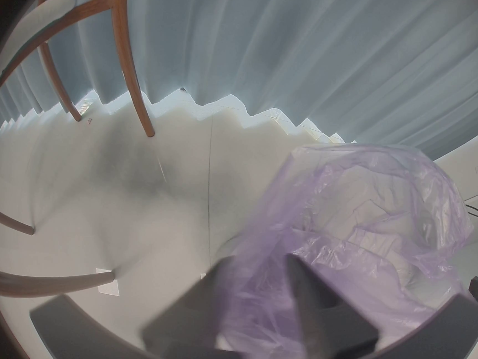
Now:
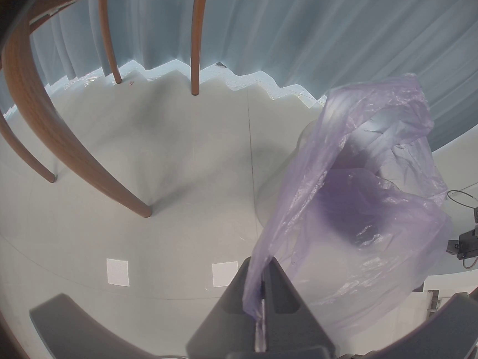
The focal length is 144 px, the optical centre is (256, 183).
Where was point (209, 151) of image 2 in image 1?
[163, 211]
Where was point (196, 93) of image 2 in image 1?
[152, 134]
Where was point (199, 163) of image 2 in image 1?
[153, 226]
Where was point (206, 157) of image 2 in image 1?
[160, 219]
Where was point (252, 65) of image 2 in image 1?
[217, 91]
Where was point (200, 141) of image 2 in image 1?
[153, 198]
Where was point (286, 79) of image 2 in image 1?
[258, 105]
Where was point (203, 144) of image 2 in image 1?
[156, 202]
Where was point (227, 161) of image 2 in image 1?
[182, 222]
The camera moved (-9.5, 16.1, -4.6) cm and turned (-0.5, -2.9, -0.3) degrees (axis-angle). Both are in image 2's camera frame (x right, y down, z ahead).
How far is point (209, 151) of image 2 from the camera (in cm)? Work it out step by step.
In image 1: (163, 211)
Lens distortion: too large to triangulate
Depth ≈ 39.5 cm
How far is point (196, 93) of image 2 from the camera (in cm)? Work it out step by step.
In image 1: (152, 134)
Lens distortion: too large to triangulate
Depth ≈ 44.0 cm
